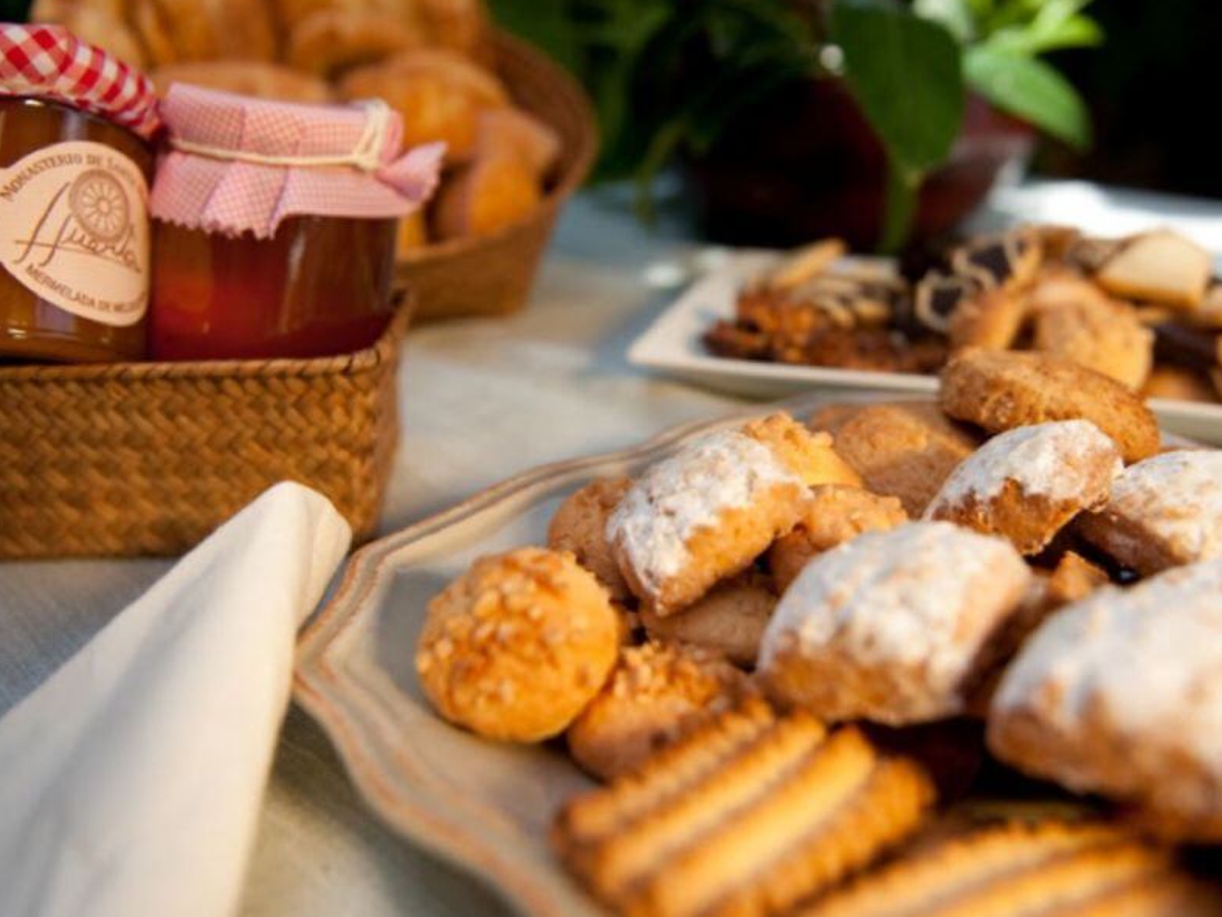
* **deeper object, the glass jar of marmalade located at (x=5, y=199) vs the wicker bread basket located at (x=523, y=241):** The wicker bread basket
